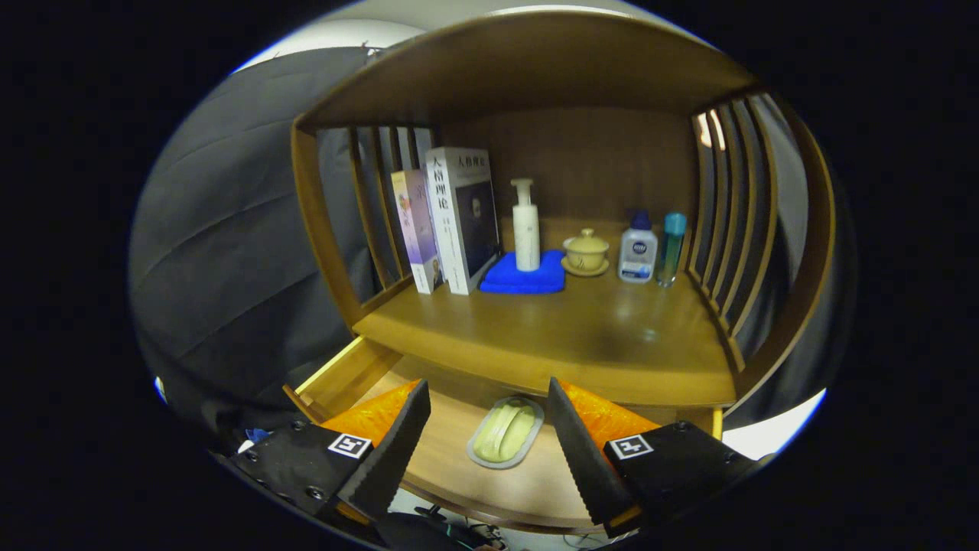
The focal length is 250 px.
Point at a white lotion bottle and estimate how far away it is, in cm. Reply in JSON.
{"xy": [525, 211], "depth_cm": 39.0}
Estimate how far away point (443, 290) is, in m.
0.422
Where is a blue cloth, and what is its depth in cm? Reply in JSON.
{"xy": [511, 282], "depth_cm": 39.2}
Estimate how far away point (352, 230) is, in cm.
78.8
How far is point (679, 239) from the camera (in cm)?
31.2
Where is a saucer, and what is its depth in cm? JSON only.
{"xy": [572, 270], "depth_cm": 41.5}
